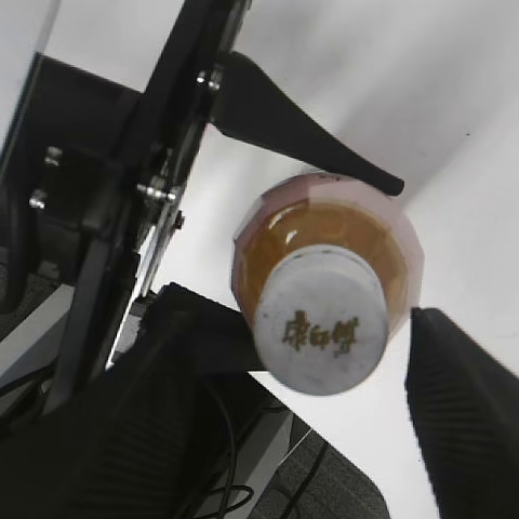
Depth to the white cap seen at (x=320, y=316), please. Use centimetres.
10.4

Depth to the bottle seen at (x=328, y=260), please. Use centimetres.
10.9

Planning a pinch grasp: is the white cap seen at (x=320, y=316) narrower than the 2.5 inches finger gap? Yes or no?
yes

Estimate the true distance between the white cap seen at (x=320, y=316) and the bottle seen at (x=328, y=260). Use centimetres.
1.2

